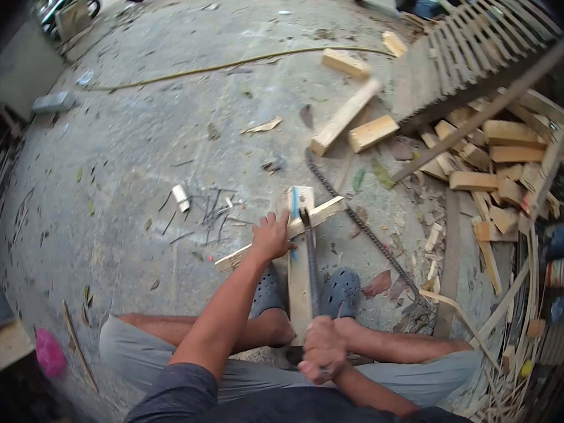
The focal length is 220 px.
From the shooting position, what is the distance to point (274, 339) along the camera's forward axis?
0.50 metres

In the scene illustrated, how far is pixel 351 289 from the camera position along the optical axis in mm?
606

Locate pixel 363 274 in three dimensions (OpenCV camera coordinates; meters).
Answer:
(0.282, 0.218, 0.695)

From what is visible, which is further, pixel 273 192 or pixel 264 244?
pixel 273 192

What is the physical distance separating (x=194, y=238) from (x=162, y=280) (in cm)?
18.7

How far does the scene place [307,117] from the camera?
77.9 cm

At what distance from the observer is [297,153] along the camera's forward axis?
2.481 ft

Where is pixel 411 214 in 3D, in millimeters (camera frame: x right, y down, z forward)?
(516, 12, 753)

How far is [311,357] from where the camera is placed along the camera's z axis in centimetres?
27.3

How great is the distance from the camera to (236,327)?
348 mm

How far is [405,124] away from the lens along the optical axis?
72.9 centimetres

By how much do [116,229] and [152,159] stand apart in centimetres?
29.7

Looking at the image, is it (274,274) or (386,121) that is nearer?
(274,274)

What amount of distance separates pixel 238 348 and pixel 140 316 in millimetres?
261

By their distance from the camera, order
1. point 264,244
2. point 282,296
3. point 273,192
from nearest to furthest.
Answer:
point 264,244 → point 282,296 → point 273,192

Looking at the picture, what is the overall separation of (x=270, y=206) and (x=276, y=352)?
497 millimetres

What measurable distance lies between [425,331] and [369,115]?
96.7cm

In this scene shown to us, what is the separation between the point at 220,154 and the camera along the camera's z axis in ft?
2.40

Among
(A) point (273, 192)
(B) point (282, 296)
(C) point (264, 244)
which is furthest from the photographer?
(A) point (273, 192)

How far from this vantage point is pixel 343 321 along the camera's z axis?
0.53 m

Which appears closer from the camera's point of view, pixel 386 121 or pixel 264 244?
pixel 264 244

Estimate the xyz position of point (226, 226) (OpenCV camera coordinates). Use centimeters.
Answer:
(-17.7, 4.8, 67.8)

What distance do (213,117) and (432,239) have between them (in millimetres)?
1008
